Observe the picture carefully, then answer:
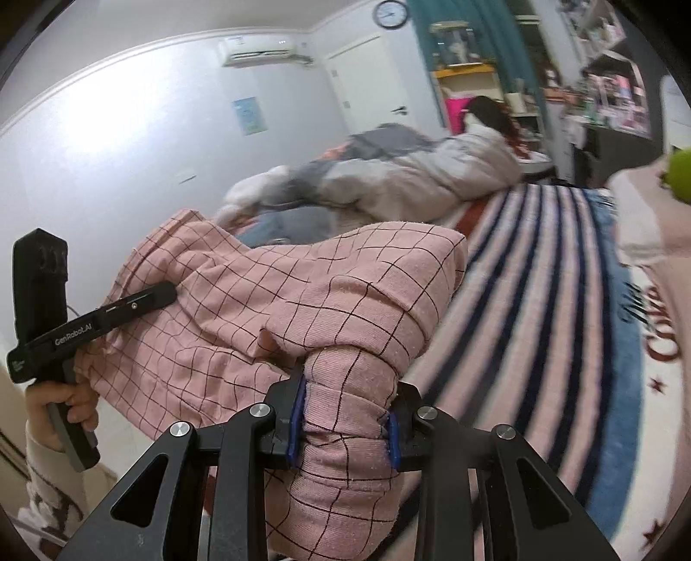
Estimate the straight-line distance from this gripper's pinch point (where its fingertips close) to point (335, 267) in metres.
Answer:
0.052

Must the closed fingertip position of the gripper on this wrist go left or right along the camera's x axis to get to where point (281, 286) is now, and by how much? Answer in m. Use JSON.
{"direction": "left", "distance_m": 0.037}

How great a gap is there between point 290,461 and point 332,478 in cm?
1.6

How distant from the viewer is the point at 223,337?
15.0 centimetres

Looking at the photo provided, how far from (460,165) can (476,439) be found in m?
0.935

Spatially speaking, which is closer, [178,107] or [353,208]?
[353,208]

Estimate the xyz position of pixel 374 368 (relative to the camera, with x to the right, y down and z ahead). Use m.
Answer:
(0.012, 0.025, 0.086)

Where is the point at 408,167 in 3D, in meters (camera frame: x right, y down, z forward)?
(0.211, -0.383, 0.725)

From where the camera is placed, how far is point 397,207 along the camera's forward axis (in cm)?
69.4

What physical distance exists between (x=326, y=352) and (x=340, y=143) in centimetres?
347.8

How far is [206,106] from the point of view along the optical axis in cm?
174.6

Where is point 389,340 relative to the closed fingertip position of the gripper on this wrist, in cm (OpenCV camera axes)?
(1.6, -2.0, -3.9)

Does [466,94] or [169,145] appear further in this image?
[466,94]

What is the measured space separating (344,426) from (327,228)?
66.6 cm

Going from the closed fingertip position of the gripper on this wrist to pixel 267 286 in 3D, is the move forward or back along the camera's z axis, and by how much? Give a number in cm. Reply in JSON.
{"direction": "forward", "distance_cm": 3.6}

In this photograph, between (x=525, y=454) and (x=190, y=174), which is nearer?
(x=525, y=454)

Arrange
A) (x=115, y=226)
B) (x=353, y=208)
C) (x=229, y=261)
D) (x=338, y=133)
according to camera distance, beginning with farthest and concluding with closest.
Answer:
(x=338, y=133), (x=115, y=226), (x=353, y=208), (x=229, y=261)

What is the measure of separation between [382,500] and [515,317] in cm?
44.6

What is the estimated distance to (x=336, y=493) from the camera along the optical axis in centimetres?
6.7

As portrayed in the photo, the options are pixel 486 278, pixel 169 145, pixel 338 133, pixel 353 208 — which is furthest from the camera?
pixel 338 133

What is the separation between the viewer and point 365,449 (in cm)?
7.3

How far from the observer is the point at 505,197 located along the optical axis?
2.651 ft

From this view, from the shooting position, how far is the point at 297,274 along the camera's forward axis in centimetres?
16.2

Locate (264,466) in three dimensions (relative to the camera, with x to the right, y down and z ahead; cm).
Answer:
(-2.2, 5.1, 6.4)

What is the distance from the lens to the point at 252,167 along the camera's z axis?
2252mm

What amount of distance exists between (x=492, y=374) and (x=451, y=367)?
0.068 meters

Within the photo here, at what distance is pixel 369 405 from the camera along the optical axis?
8.0 centimetres
